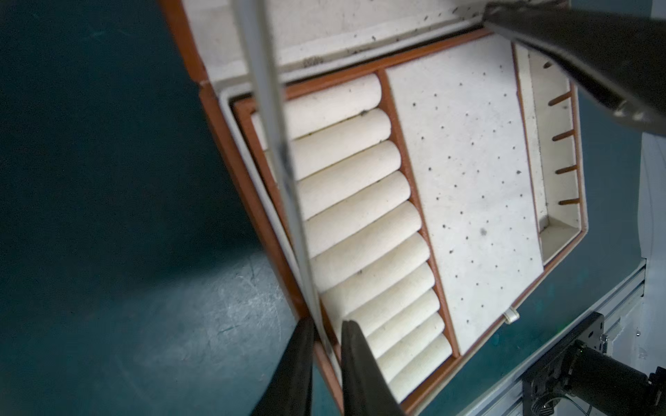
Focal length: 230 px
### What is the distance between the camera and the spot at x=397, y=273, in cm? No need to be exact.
11 cm

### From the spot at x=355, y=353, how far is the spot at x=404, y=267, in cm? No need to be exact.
5 cm

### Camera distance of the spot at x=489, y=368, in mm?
256 mm

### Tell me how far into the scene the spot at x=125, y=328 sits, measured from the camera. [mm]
116 mm

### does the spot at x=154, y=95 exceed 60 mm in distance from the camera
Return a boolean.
true

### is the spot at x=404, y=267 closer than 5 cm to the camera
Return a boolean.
false

